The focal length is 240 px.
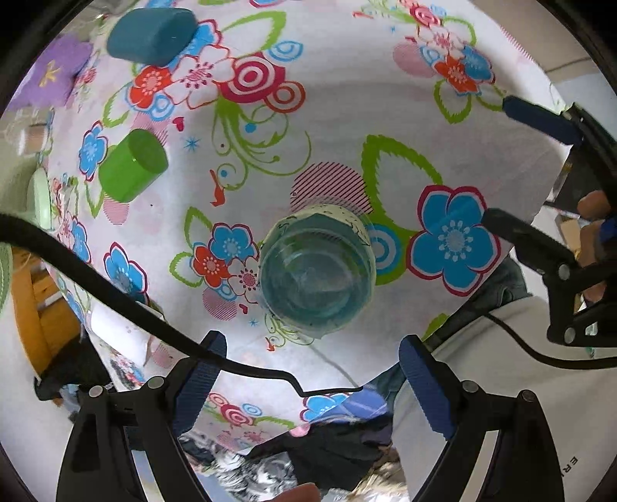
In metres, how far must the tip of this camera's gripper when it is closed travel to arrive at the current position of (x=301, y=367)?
0.115

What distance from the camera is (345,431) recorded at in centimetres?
68.8

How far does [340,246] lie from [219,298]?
14.9 centimetres

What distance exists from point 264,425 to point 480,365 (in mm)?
315

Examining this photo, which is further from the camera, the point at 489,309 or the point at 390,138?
the point at 489,309

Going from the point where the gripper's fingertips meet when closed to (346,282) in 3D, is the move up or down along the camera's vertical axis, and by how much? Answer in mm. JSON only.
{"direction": "up", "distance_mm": 28}

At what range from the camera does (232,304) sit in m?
0.210

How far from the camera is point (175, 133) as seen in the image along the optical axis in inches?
6.27

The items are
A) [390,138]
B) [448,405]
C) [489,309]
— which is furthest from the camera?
[489,309]

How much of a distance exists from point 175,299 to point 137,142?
160 millimetres

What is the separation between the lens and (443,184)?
5.88 inches

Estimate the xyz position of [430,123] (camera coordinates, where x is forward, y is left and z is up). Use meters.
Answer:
(0.134, -0.089, 0.108)

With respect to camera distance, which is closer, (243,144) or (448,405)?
(448,405)

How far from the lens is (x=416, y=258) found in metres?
0.172

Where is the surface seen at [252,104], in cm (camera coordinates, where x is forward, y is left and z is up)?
(14.6, 4.5, 12.6)

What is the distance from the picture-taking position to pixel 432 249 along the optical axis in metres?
0.167

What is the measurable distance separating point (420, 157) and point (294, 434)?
2.870 ft

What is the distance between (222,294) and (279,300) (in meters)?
0.111

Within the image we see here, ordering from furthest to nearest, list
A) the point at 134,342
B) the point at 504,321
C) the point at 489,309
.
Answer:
the point at 489,309
the point at 504,321
the point at 134,342

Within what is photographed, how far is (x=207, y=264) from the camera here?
199mm

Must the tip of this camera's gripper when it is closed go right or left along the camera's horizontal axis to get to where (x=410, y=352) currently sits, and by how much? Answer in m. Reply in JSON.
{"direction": "right", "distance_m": 0.047}

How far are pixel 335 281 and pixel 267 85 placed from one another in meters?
0.156

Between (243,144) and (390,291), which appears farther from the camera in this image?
(390,291)

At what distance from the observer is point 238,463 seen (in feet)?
2.089

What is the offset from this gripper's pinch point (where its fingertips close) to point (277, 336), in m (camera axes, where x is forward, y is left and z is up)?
(0.085, 0.031, -0.028)

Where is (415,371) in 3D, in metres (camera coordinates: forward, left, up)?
(0.093, -0.047, -0.046)

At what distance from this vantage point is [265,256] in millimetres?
111
